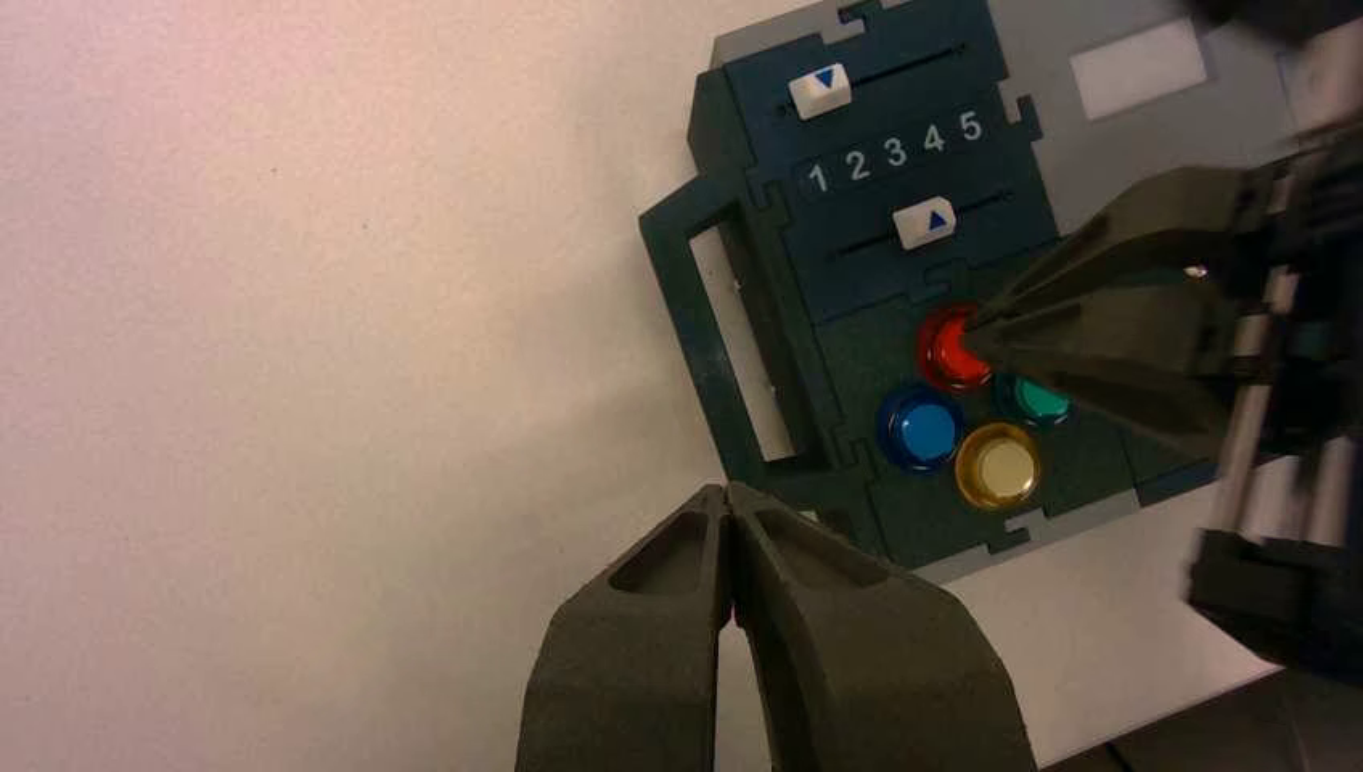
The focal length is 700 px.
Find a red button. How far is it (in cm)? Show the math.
Pixel: (953, 369)
Edges: (940, 309), (960, 389)
Size in pixels = √((960 − 940)² + (389 − 309)²) = 82 px
Real size ≈ 3.0 cm
Distance from the camera = focal length × real size / size in pixels = 700 × 3.0 / 82 = 25.6 cm
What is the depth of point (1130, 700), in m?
0.354
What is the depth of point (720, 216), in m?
0.259
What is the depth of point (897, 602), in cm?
8.3
